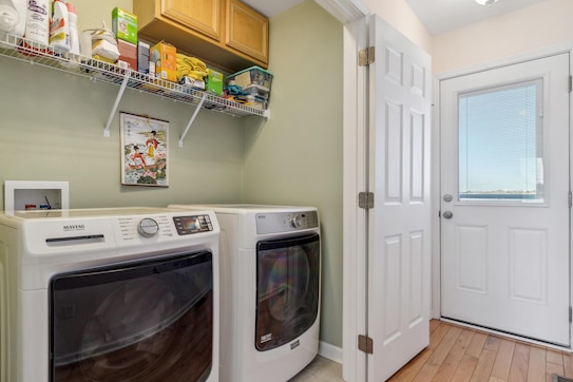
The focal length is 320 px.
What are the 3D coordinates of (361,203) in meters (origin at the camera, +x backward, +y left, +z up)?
(-1.72, -0.41, -0.07)

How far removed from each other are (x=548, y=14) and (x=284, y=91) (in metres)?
1.90

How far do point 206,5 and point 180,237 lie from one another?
4.96ft

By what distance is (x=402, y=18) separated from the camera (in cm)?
222

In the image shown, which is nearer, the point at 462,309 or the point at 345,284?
the point at 345,284

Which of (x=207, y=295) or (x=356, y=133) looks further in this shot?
(x=356, y=133)

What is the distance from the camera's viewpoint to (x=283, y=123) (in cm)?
227

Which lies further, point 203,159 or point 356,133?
point 203,159

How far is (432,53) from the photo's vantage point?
8.92 ft

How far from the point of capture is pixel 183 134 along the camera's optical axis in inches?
83.4

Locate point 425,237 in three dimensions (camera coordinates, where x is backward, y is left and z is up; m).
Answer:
(-2.12, -0.94, -0.32)

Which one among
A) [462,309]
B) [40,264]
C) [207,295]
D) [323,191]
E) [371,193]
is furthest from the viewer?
[462,309]

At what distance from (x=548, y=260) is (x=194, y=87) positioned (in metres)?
2.62

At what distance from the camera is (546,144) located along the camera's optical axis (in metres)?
2.21

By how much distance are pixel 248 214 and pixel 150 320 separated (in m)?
0.61

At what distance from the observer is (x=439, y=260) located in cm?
264

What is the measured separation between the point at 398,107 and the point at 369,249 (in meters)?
0.85

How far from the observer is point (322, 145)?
205 cm

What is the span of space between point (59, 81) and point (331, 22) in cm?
160

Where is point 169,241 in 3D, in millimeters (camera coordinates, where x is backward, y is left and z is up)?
(-1136, 424, -182)

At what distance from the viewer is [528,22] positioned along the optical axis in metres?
2.30

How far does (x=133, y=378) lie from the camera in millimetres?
1055

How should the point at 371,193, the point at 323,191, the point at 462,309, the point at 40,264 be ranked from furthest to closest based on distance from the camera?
1. the point at 462,309
2. the point at 323,191
3. the point at 371,193
4. the point at 40,264
